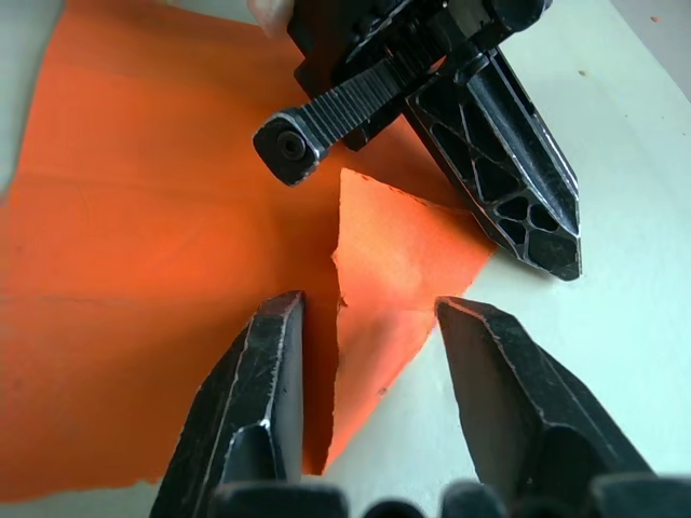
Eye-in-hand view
Q: How much greater is the camera distance to pixel column 561, row 195 than to pixel column 100, row 391? Roughly is fine. Don't use digits.
A: three centimetres
Q: Which has the lower depth value, pixel column 198, row 15 or pixel column 347, row 297?
A: pixel column 347, row 297
Q: For this image, determine the depth of pixel column 481, row 325. Roughly is fine. Don't use digits.
A: eight centimetres
Q: So which is further, pixel column 645, row 274 or pixel column 51, row 163?
A: pixel column 645, row 274
